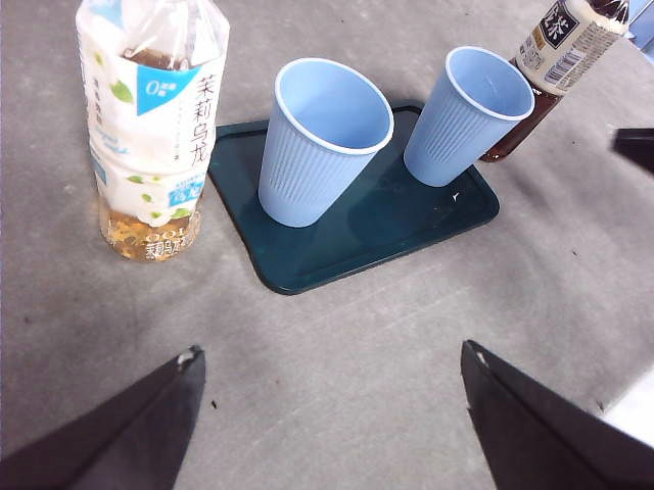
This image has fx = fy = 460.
| sideways and up-down TCP shift to the bottle at pixel column 577, row 30 | 201 mm to the right, 104 mm up. |
| left or right from the jaws to the tray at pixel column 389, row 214 | Right. |
| axial distance tip to the bottle at pixel column 577, row 30 | 321 mm. |
